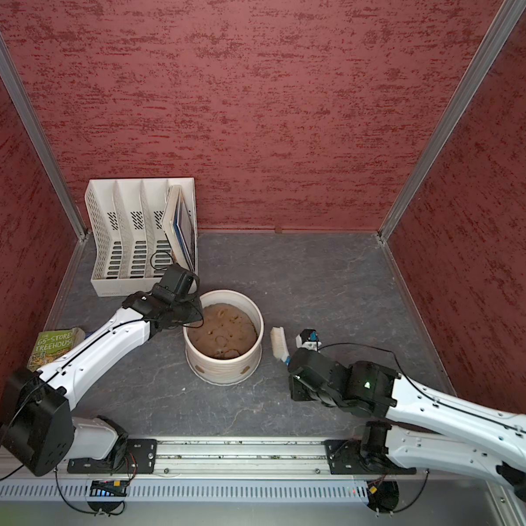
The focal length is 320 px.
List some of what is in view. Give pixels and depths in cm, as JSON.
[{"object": "aluminium base rail", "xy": [177, 459], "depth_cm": 76.6}]
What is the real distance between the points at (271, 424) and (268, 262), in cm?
53.4
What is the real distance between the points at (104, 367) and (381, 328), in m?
0.842
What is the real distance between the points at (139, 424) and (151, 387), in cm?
9.4
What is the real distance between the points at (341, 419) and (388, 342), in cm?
28.3
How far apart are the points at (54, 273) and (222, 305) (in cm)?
61.1
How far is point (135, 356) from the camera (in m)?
0.919
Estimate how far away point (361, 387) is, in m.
0.520
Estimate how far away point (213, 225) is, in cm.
125.5
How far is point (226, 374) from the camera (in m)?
0.803
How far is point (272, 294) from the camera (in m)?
1.057
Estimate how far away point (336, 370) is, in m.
0.571
